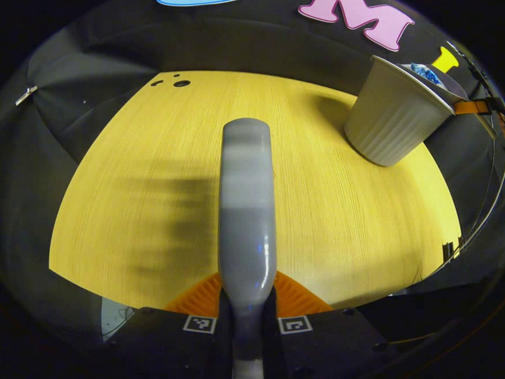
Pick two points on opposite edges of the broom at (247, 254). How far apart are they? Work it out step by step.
Real size: about 3.6 cm
Endpoints: (218, 254), (276, 254)
Size in pixels = 276 - 218 = 58 px
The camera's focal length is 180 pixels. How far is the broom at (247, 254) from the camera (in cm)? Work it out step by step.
Depth = focal length * real size / size in pixels = 180 * 3.6 / 58 = 11.2 cm
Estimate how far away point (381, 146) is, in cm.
30.9
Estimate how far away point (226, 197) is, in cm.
11.9
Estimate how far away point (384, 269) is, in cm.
22.7
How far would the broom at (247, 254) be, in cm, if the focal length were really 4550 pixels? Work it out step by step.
Depth = focal length * real size / size in pixels = 4550 * 3.6 / 58 = 282.4 cm
